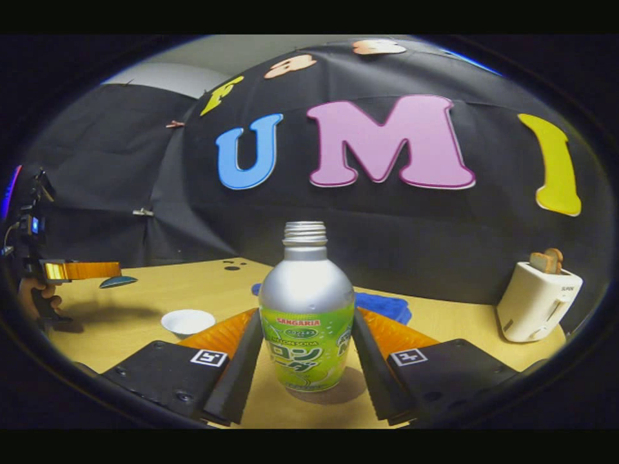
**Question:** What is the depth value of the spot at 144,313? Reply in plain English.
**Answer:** I'd say 0.299 m.

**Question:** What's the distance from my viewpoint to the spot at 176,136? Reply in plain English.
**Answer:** Around 0.766 m.

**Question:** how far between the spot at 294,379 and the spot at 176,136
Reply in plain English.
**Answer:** Roughly 1.146 m.

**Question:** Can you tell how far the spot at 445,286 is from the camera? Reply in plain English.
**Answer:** Close to 0.402 m.

